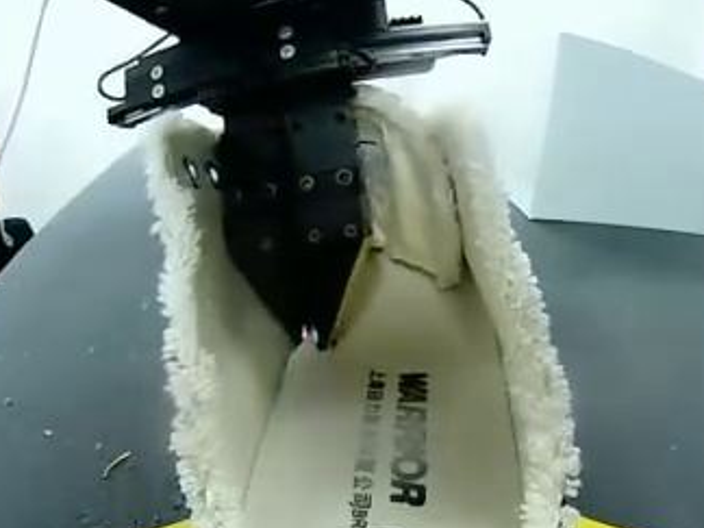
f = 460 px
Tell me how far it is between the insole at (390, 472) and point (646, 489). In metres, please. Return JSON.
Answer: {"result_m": 0.093}
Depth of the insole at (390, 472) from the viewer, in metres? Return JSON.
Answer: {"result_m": 0.099}
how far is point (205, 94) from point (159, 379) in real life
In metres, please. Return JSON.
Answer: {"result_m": 0.105}
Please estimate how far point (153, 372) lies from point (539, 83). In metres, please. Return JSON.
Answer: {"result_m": 0.293}
